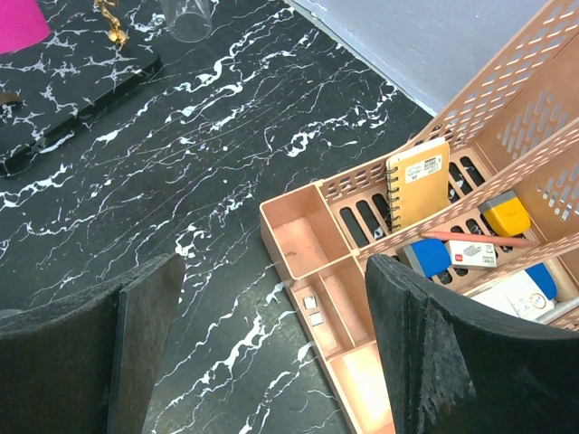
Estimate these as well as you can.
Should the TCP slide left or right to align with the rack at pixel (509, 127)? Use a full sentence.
To bring the tool in line with the rack at pixel (509, 127), nudge it right.
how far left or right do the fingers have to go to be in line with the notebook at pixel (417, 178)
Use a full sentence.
Measured sideways from the fingers, the position of the notebook at pixel (417, 178) is 15.5 cm right.
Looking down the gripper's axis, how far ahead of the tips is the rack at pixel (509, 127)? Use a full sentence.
Projected onto the approach axis, the distance from the fingertips to the rack at pixel (509, 127) comes to 26.7 cm.
